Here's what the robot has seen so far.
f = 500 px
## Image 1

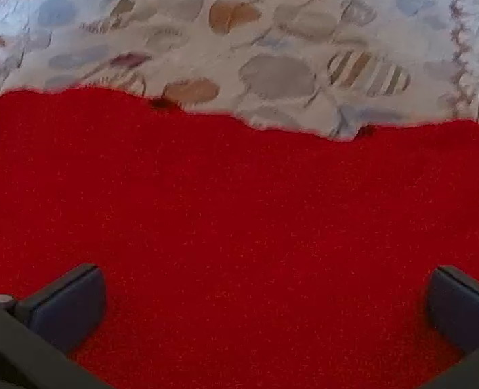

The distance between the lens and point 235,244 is 20.7 centimeters.
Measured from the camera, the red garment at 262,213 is 22.7 centimeters away.
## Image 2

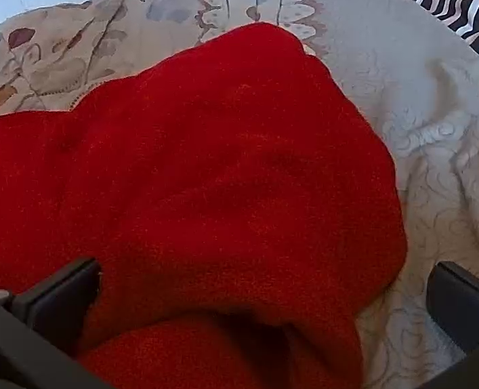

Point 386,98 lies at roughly 27.0 centimeters from the camera.
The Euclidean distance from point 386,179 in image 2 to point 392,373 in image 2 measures 6.2 centimeters.
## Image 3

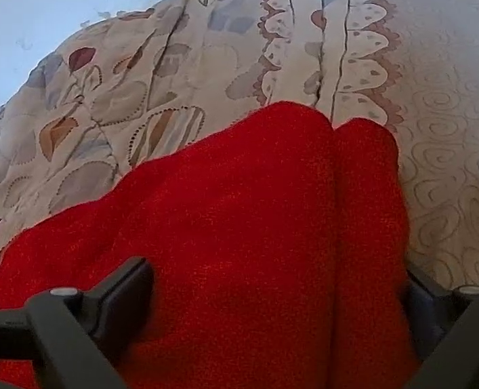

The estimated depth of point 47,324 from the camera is 8.3 centimeters.
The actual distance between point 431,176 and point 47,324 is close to 17.3 centimeters.
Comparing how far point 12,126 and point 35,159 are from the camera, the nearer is point 35,159.
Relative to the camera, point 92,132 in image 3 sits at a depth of 49.7 centimeters.
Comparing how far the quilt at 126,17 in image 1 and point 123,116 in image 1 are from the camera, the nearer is point 123,116 in image 1.
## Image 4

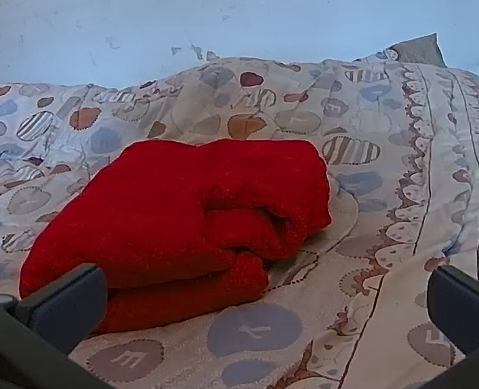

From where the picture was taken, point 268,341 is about 31.8 centimeters away.
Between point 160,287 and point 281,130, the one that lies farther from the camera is point 281,130.
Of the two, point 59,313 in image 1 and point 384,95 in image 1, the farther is point 384,95 in image 1.
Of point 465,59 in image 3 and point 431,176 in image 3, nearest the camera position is point 431,176 in image 3.
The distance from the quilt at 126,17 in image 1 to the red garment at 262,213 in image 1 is 42.7 centimeters.
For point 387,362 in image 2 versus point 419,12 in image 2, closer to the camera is point 387,362 in image 2.
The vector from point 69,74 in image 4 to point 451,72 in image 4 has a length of 140.6 centimeters.
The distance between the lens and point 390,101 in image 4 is 77.4 centimeters.
